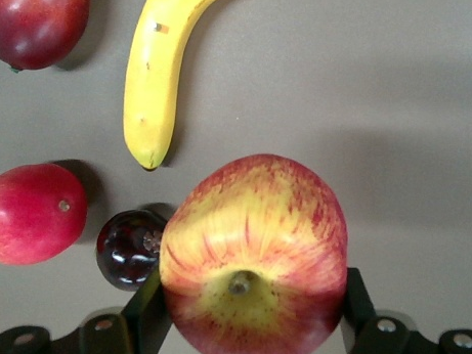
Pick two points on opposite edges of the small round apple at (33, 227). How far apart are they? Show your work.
True size: about 7.0 cm
Opposite edges: (6, 172), (49, 258)
Size in pixels = sqrt((49 - 6)^2 + (258 - 172)^2) = 96 px
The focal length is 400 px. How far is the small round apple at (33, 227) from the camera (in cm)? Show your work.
Depth = focal length * true size / size in pixels = 400 * 7.0 / 96 = 29.2 cm
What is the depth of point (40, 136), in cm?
33.1
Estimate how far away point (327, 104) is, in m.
0.298
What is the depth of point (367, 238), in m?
0.315
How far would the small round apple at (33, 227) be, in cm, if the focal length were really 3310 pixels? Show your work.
Depth = focal length * true size / size in pixels = 3310 * 7.0 / 96 = 241.4 cm
